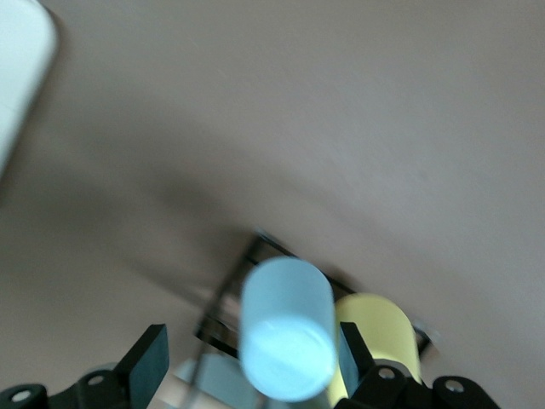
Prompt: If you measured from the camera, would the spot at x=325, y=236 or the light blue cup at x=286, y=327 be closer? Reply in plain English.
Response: That would be the light blue cup at x=286, y=327.

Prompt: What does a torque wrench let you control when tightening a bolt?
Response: It lets you control how much turning force is applied to the bolt.

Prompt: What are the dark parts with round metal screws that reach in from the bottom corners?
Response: They look like the fingers of your gripper.

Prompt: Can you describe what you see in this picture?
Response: A light blue cup and a yellow cup sit at a black wire rack on a plain greyish surface, with black gripper fingers at the bottom and part of a pale, rounded object at the upper left.

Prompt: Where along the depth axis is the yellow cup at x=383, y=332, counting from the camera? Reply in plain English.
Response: 9.4 inches, roughly.

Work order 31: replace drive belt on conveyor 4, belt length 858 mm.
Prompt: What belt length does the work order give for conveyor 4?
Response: The work order gives a belt length of 858 mm.

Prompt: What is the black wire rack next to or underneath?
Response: The black wire rack is behind and beneath the light blue and yellow cups.

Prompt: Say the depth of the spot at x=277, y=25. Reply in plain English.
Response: About 12.2 inches from the camera.

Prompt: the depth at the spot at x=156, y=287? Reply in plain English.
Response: Roughly 14.0 inches.

